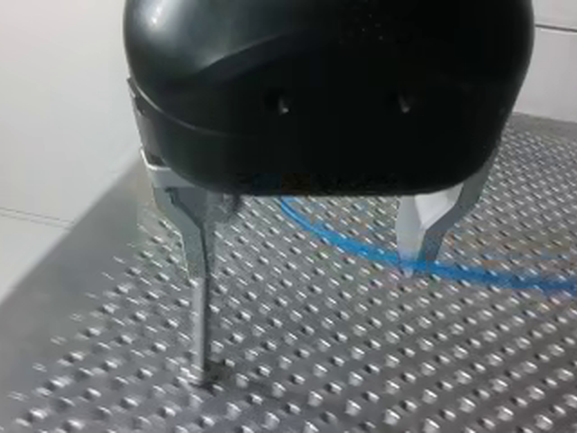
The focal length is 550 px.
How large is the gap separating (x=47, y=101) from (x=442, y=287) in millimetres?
1238

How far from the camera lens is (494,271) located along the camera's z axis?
405 mm

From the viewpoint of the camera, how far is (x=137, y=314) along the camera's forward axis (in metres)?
0.327

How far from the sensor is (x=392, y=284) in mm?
378

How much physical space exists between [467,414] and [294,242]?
16.8 cm

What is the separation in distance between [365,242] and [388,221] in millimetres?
41

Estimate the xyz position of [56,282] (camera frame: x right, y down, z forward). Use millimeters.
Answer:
(-147, 42, 342)

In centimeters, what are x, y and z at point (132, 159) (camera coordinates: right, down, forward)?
(-14.3, -5.2, 49.8)

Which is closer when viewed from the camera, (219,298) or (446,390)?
(446,390)

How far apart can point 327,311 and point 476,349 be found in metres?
0.091

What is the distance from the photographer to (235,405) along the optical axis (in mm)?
279

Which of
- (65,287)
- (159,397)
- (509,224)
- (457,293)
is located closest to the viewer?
(159,397)

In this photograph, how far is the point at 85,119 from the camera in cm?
135.2

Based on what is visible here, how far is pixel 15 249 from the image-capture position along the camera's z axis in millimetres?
1449

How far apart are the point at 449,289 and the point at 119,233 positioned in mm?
237

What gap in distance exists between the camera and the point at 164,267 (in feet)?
1.202

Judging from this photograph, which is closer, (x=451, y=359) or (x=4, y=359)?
(x=4, y=359)

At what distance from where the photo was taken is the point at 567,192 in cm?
53.1

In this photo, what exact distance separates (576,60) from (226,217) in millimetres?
912

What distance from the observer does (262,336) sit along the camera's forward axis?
32.2 cm

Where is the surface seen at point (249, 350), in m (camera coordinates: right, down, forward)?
(-0.022, 0.077, 0.312)

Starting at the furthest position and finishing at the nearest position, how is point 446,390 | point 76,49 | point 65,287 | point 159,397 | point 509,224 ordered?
point 76,49
point 509,224
point 65,287
point 446,390
point 159,397
